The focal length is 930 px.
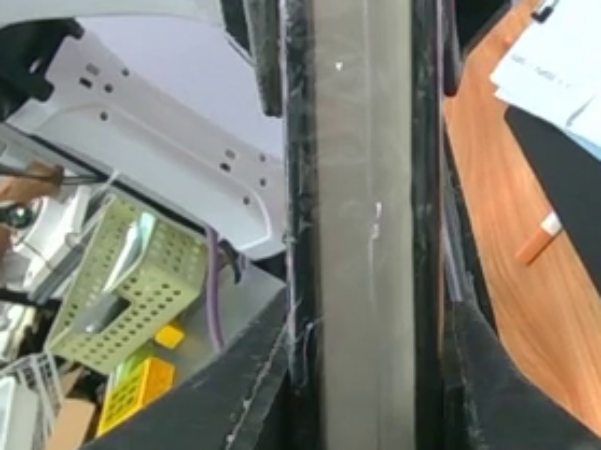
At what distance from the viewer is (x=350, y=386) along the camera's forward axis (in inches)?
3.92

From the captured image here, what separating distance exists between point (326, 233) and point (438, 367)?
0.064 feet

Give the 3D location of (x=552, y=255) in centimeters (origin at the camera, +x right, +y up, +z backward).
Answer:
(18.2, -2.2, -64.5)

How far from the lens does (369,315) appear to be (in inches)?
3.88

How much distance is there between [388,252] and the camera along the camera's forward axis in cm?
9.7

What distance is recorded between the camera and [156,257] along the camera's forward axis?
3.502 feet

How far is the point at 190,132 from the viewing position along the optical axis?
618mm

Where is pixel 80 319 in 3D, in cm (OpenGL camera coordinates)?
(-25.4, -11.1, -113.9)

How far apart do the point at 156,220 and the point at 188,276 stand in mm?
74

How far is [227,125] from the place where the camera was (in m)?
1.013

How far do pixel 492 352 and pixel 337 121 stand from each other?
0.035 m

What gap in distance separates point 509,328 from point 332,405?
0.569m

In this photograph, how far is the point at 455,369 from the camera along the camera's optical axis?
104mm

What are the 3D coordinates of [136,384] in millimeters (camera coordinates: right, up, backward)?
(-180, -181, -1089)

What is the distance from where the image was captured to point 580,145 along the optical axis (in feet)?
2.128

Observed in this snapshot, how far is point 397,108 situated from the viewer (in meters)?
0.095
